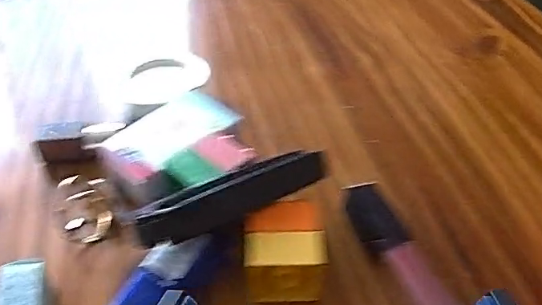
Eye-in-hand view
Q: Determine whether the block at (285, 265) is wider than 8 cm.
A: No.
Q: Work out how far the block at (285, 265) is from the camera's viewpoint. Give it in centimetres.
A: The depth is 21.6 cm.
